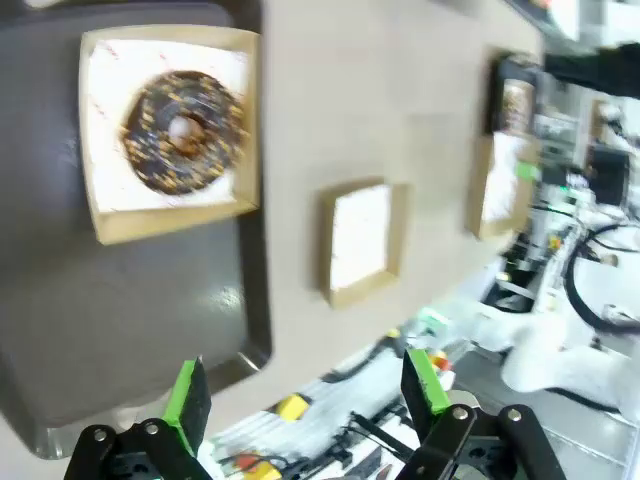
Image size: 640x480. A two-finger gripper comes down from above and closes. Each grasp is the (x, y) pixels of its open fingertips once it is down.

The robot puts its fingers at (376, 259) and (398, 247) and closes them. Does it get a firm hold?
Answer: Yes

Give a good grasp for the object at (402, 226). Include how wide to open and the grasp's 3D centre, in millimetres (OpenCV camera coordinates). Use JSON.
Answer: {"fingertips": [[344, 311], [361, 266]], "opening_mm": 66, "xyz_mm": [52, 57, 483]}

